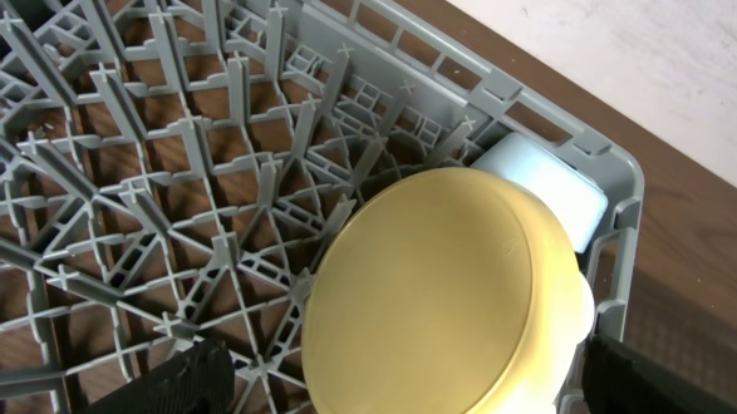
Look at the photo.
Operator: How far across, left or right, is the yellow plate at (445,309) from the jaws?
Robot: Right by 2.2cm.
Operator: How far does the camera sit from the yellow plate at (445,309)?
Robot: About 21.2cm.
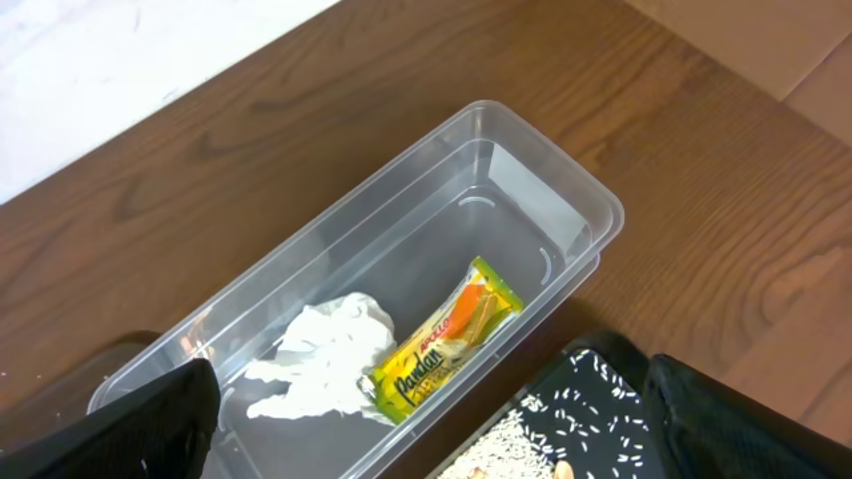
Operator: How far across, left or right, is the snack wrapper at (483,305) from the jaws?
Robot: Right by 4.7cm.
Operator: How far does the camera sit from the snack wrapper at (483,305)?
Robot: About 33.7cm.
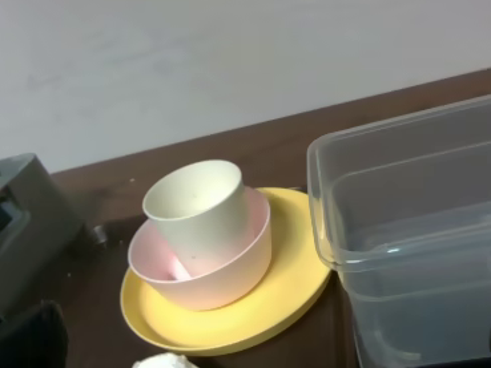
Operator: How far across, left or right, is the bowl at (210,290) from the jaws?
Robot: Left by 4.5cm.
Operator: How far does the camera sit from the bowl at (210,290)?
Robot: About 31.6cm.
